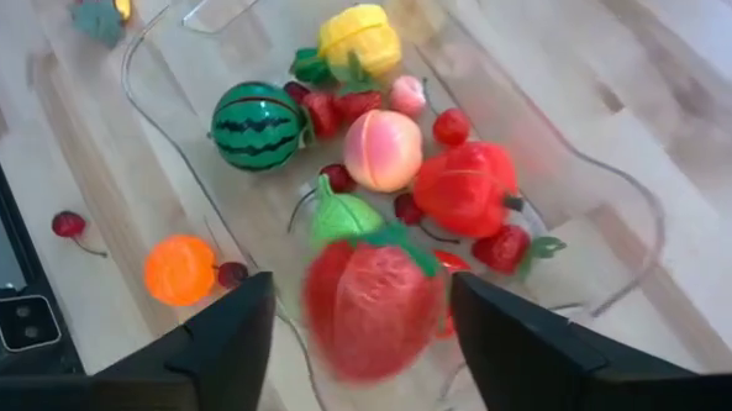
- In image coordinates where y increases downward, which object has the bigger y value: the striped melon seen at [258, 122] or the green fruit seen at [346, 217]?
= the green fruit
- In image coordinates where y increases downward, which object has the smaller y value: the striped melon seen at [258, 122] or the green fruit seen at [346, 217]?
= the striped melon
